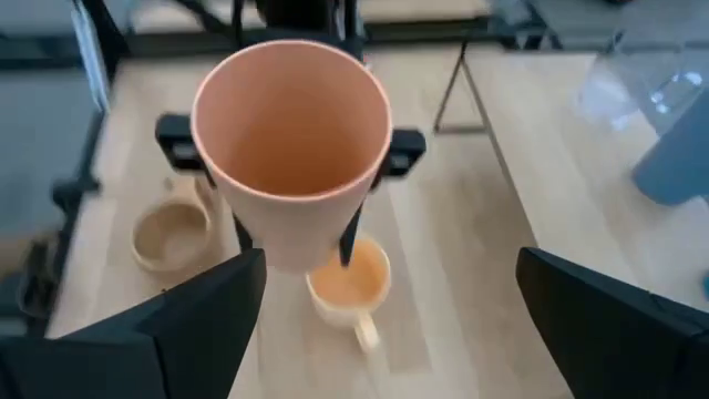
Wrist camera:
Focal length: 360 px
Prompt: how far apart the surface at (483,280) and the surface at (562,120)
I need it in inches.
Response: ~8.5 in

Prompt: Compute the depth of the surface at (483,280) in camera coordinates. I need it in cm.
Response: ~45.9 cm

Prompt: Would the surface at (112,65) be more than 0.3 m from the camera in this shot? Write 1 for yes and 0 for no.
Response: 1

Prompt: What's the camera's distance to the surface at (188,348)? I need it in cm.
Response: ~6.7 cm

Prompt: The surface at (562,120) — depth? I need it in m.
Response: ~0.412 m

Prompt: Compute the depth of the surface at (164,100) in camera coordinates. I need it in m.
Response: ~0.588 m

